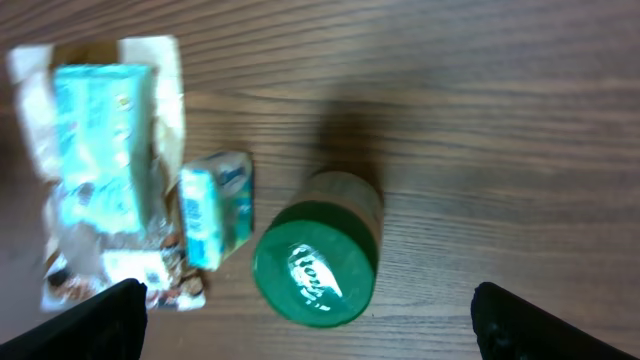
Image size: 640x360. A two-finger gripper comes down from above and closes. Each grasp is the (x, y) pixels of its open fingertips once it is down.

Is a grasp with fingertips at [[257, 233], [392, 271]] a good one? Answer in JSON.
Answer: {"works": true}

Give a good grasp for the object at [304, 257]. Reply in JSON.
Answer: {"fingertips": [[257, 218], [392, 279]]}

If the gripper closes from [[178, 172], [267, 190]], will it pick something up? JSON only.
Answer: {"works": true}

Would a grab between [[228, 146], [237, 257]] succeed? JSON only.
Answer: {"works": true}

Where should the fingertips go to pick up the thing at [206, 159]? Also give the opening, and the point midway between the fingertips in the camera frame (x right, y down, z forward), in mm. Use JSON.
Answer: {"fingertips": [[224, 145], [234, 257]], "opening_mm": 90, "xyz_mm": [-64, 19, 239]}

